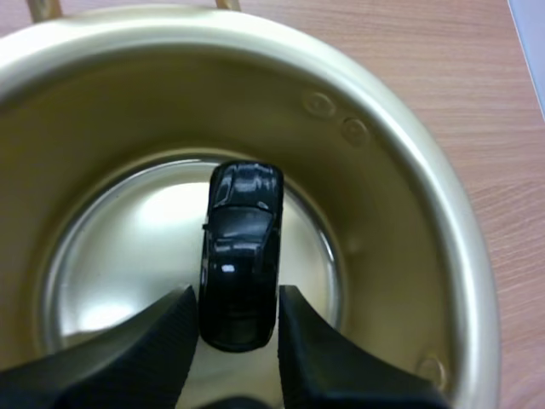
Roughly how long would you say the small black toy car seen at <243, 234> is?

approx. 65 millimetres

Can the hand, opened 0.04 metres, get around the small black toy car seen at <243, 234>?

yes

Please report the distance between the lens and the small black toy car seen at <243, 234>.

approx. 106 millimetres

